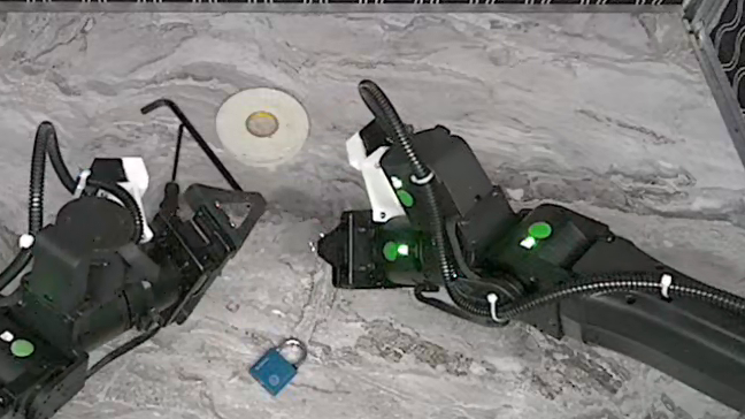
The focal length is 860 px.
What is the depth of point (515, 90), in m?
1.140
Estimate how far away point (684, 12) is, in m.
1.244
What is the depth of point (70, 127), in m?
1.097
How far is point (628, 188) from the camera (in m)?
1.041
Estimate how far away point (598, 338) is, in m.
0.549
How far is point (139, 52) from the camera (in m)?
1.171
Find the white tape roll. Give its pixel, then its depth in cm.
(263, 128), 109.1 cm
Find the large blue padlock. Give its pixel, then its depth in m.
(278, 366), 0.883 m
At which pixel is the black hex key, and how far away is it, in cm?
(164, 103), 111.6 cm
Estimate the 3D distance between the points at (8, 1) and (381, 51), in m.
0.545
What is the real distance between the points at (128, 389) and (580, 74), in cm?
71.7
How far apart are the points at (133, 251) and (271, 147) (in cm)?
47.9
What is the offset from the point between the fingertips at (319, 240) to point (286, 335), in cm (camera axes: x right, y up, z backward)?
-2.6, -11.8, -9.7
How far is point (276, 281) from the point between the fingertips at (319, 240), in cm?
16.0
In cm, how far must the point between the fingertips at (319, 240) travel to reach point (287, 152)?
24.5
